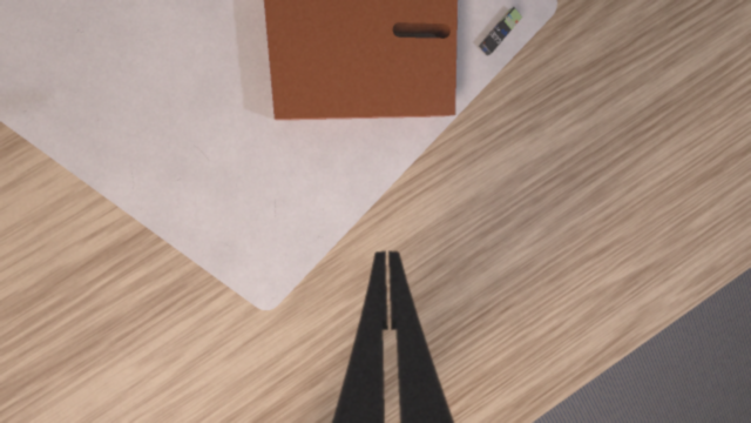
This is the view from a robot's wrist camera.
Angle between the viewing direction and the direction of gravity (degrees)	17 degrees
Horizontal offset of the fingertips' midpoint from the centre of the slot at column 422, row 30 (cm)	16.6 centimetres
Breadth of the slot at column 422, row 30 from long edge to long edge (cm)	1.3 centimetres
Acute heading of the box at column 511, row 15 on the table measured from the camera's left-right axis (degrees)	49 degrees
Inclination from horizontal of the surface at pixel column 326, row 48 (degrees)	0 degrees
